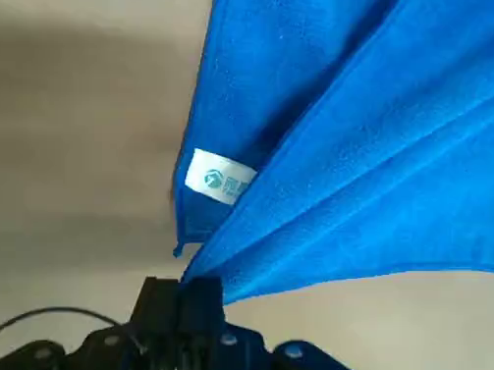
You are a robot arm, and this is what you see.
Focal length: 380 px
Quick one: is the small white tag near (222, 177) under 50 mm wide?
[1] Yes [2] No
1
distance from camera to the small white tag near (222, 177)?
[1] 394 mm [2] 191 mm
2
